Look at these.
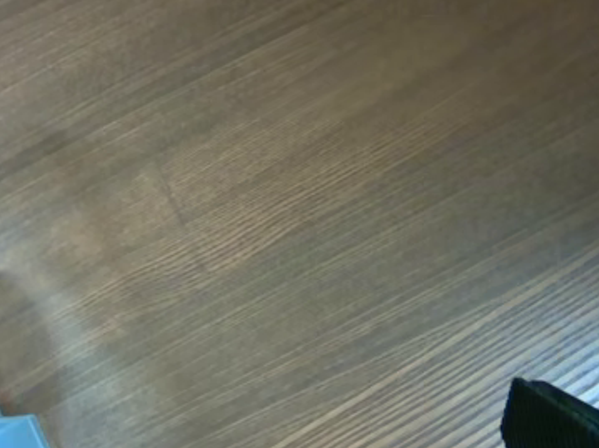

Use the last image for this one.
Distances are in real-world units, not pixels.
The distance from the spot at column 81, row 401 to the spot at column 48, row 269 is 9.9 cm.
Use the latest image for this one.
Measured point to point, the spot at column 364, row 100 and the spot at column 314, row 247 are 12.0 cm apart.
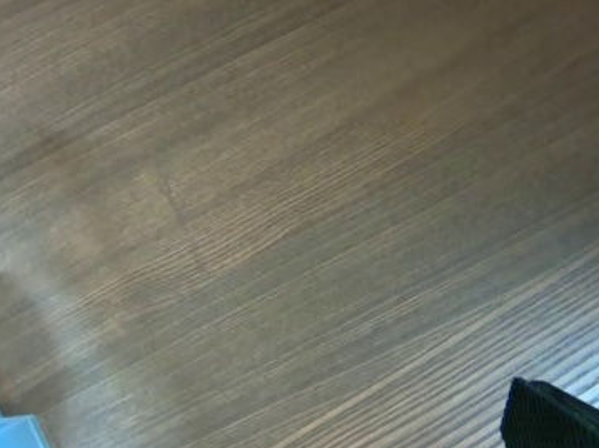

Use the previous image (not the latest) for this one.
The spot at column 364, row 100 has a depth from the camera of 41.6 cm.
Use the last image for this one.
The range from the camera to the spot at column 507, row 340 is 38.3 cm.
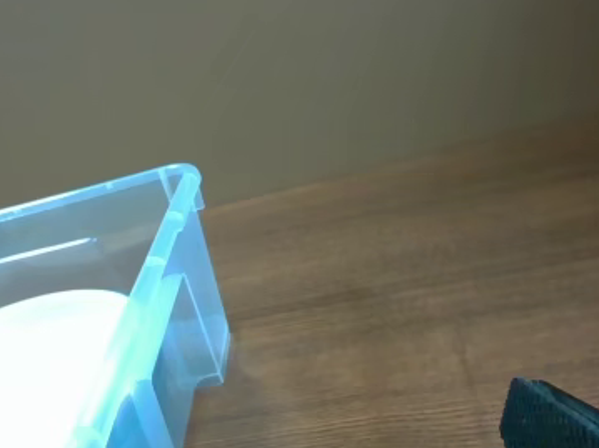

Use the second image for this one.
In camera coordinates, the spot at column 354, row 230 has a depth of 39.6 cm.
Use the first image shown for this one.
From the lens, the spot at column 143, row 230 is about 39.5 cm away.
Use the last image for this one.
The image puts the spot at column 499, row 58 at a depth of 56.7 cm.
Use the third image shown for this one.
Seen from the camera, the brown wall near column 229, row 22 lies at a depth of 53.8 cm.
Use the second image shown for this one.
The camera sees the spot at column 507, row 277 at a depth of 39.1 cm.
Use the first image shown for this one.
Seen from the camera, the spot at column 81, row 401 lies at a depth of 37.3 cm.
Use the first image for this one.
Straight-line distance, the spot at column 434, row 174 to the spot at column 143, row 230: 21.9 cm.
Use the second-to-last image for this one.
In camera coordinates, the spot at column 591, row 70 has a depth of 41.9 cm.
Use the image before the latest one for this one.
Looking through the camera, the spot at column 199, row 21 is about 42.5 cm away.
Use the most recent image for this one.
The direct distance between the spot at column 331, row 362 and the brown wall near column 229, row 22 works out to 35.4 cm.
